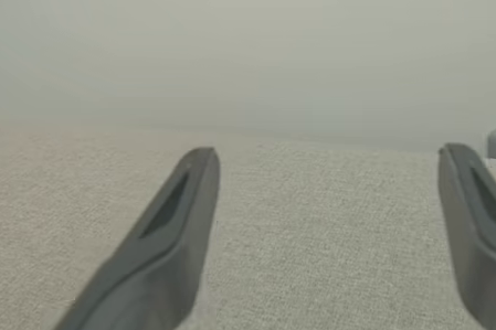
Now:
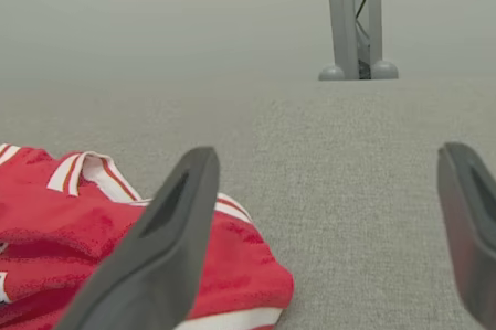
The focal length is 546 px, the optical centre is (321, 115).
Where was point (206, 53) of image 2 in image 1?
[363, 99]
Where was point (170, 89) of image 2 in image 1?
[339, 158]
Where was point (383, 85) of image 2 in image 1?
out of view
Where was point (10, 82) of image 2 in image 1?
[163, 108]
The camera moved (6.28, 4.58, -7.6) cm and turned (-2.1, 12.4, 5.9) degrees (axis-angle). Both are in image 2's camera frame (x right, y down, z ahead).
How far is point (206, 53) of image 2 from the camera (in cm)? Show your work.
Match in image 1: (363, 99)
Lens distortion: small
With the camera's turn undone = (363, 99) rotated by (2.1, -12.4, -5.9) degrees = (241, 81)
Disparity in x = 241 - 206 = 35 px
Pixels from centre = 241 - 321 = -80 px
Depth = (focal length × move right - pixels from centre × move ahead) / disparity = (546 × 6.28 - (-80) × (-7.6)) / 35 = (3428.88 - 608) / 35 = 2820.88 / 35 = 80.6 cm
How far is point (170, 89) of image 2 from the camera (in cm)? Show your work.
Match in image 1: (339, 158)
Lens distortion: small
With the camera's turn undone = (339, 158) rotated by (2.1, -12.4, -5.9) degrees = (223, 142)
Disparity in x = 223 - 170 = 53 px
Pixels from centre = 223 - 321 = -98 px
Depth = (focal length × move right - pixels from centre × move ahead) / disparity = (546 × 6.28 - (-98) × (-7.6)) / 53 = (3428.88 - 744.8) / 53 = 2684.08 / 53 = 50.6 cm
